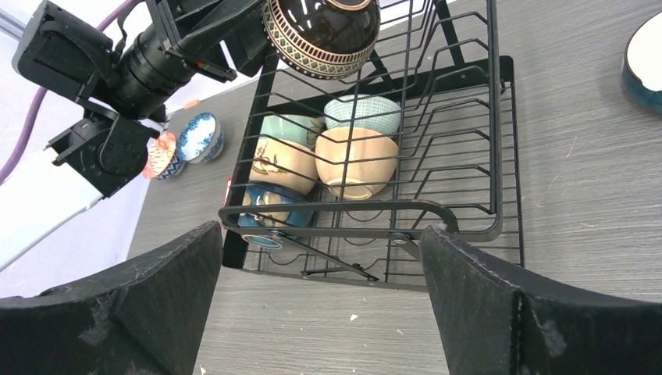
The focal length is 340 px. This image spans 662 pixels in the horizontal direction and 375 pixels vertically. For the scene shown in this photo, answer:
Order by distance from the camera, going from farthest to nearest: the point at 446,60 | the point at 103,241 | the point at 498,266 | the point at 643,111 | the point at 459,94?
the point at 103,241 → the point at 446,60 → the point at 459,94 → the point at 643,111 → the point at 498,266

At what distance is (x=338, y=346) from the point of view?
441 mm

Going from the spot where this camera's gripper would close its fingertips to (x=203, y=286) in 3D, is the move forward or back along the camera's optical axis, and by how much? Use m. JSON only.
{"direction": "back", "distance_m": 0.022}

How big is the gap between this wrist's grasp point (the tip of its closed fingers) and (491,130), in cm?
12.5

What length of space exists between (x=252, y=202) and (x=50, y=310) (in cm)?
38.6

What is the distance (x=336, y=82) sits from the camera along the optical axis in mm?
637

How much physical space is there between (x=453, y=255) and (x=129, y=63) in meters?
0.331

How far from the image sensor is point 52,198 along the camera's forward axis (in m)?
0.305

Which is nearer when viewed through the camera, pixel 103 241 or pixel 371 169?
pixel 371 169

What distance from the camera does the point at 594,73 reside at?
1.339 ft

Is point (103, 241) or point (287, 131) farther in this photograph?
point (103, 241)

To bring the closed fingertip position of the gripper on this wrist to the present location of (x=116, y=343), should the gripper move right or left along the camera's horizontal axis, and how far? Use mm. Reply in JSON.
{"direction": "left", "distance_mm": 44}

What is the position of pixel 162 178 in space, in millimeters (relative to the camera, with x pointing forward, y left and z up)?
(756, 369, 30)

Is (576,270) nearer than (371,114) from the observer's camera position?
Yes

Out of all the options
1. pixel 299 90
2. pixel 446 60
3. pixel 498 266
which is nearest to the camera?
pixel 498 266

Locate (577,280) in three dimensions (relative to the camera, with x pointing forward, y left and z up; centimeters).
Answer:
(34.1, -25.6, -9.0)

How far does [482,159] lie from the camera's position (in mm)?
437

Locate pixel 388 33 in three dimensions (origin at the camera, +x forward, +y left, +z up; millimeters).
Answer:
(614, -112, 290)

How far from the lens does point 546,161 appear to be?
398 mm

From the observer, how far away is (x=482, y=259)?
0.101 meters

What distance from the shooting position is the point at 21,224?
297 millimetres

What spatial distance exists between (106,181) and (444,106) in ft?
1.393

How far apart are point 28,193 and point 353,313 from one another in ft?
1.219

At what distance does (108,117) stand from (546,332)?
0.376 m

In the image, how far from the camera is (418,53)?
55.9cm

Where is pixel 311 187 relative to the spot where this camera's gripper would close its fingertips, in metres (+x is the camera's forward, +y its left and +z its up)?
(0.350, 0.020, 0.024)

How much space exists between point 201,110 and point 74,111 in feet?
0.954
